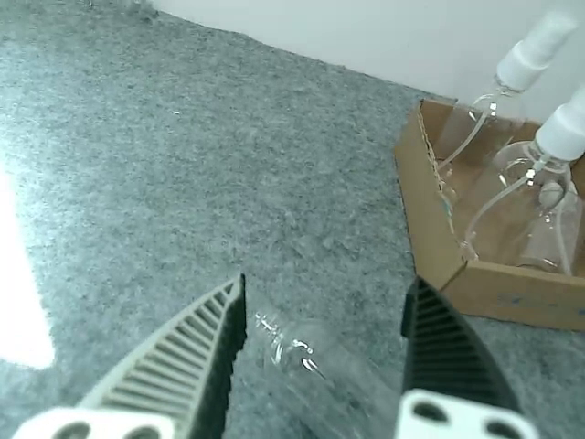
### Which one is less deep in the scene, the spot at pixel (549,425) or the spot at pixel (347,213)?
the spot at pixel (549,425)

### Tell me the distance between the camera and the spot at pixel (160,389).
0.088 m

### which is deeper the spot at pixel (73,308) or the spot at pixel (247,187)
the spot at pixel (247,187)

### Check whether the distance from the camera to the spot at pixel (52,105) exceeds 0.15 m.
yes

### I want to know how far the spot at pixel (253,179) is from the camera.
0.341 m

### I'd like to know the distance between the spot at pixel (73,308) and the spot at pixel (549,425).
0.293 m

